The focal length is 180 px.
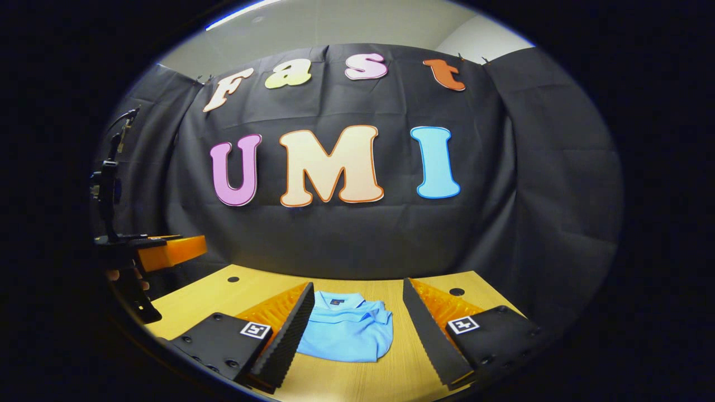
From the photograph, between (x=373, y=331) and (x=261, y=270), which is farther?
(x=261, y=270)

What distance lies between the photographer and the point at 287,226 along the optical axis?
597 millimetres

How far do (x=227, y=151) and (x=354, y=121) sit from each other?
510mm

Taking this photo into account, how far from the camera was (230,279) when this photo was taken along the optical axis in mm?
502

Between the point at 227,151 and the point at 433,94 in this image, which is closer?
the point at 227,151

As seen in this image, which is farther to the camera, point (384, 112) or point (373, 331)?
point (384, 112)

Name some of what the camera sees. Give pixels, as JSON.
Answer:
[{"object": "wooden bench", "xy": [212, 298]}]

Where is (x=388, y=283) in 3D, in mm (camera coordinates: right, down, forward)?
(107, 311, 570)

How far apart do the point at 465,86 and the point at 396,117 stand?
50.5 cm

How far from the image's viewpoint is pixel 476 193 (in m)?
0.58

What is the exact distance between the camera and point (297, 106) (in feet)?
1.87

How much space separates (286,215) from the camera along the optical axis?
59.5 centimetres

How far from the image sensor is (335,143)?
0.58m

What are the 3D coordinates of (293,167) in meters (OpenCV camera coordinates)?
(-0.221, -0.149, 0.571)

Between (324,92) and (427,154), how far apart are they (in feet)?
1.64

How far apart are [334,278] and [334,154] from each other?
50.6 centimetres

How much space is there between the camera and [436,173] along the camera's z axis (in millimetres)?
583

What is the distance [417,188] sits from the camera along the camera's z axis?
1.922 feet
